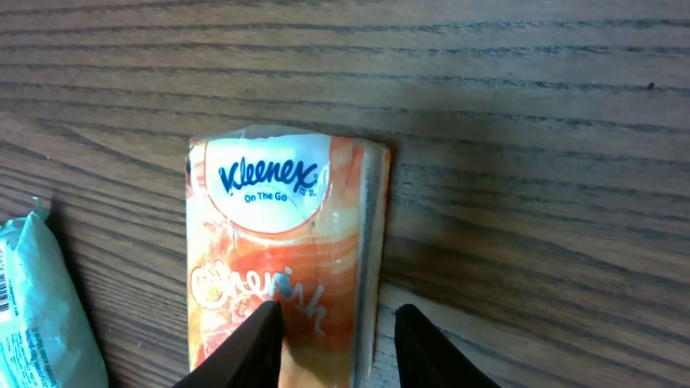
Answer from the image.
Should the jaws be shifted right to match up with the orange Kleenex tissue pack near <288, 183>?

nope

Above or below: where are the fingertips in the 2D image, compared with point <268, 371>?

above

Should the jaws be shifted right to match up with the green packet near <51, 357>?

nope

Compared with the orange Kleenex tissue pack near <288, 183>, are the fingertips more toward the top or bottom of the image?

bottom

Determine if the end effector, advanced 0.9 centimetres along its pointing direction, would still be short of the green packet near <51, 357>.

yep

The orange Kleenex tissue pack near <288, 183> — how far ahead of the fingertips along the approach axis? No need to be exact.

about 1 centimetre

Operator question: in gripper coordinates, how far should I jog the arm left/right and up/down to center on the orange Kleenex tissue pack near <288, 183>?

left 1.3 centimetres and up 3.6 centimetres

